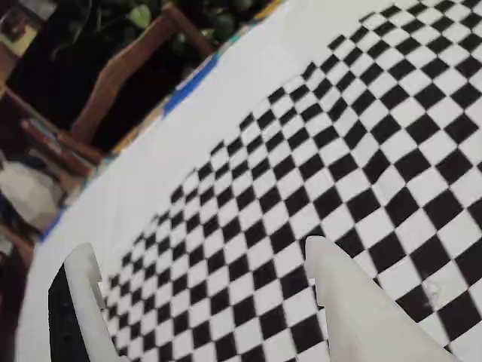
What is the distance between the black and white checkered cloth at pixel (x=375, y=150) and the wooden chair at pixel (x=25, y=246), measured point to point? 1207 millimeters
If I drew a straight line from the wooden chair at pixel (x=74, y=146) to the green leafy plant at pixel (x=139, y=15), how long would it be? 372 millimeters
